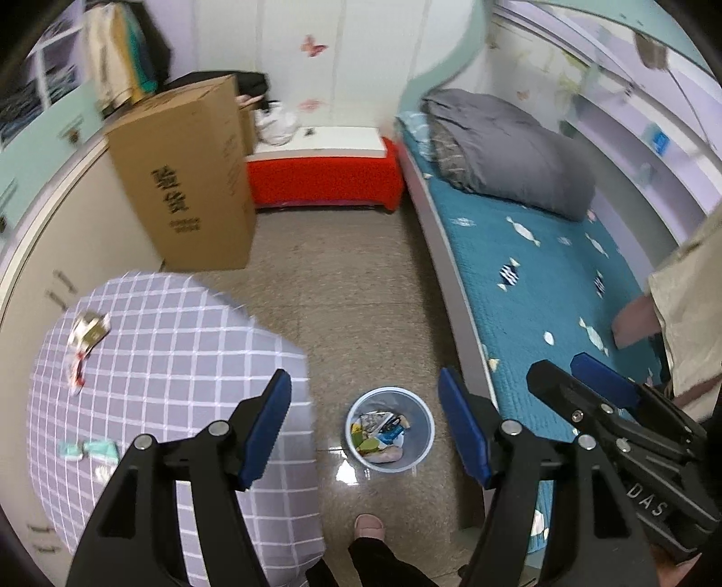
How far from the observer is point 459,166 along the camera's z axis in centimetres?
93.6

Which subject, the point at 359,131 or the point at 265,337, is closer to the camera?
the point at 265,337

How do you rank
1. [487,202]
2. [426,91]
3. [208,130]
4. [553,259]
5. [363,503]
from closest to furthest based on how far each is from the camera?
[208,130] → [363,503] → [553,259] → [487,202] → [426,91]

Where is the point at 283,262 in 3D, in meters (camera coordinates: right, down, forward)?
(-0.381, -0.186, 1.275)

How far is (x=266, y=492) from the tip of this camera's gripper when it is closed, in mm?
224

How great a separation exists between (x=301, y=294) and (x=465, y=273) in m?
0.70

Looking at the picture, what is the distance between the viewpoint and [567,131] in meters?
1.24

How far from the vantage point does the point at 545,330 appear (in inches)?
28.17

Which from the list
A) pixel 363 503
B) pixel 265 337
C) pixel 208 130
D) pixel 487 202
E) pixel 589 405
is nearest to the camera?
pixel 589 405

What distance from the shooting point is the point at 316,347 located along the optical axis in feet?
3.52

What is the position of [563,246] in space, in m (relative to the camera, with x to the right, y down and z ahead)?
(0.870, -0.241, 0.959)

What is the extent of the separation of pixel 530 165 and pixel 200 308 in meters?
1.21

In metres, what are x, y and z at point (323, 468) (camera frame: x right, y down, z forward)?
(-0.137, 0.573, 0.828)

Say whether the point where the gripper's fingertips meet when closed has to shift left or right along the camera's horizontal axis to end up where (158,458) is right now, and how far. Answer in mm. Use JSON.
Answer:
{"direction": "left", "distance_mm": 61}

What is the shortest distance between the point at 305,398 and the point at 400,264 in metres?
1.11

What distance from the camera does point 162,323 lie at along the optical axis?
0.32 meters

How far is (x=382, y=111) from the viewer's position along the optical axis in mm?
1288

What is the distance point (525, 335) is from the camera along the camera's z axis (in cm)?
69.8

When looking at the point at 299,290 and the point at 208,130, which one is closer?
the point at 208,130

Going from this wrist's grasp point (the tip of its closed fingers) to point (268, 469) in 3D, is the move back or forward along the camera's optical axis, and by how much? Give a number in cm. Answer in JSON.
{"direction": "forward", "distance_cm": 11.8}

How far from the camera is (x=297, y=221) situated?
56.17 inches

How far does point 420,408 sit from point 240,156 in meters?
1.18

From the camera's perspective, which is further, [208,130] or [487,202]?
[487,202]

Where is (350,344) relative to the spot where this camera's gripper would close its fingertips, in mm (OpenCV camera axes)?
(-51, 136, 964)

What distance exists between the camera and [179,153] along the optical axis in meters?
0.68

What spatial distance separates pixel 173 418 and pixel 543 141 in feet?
4.91

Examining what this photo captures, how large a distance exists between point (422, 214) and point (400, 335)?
0.51m
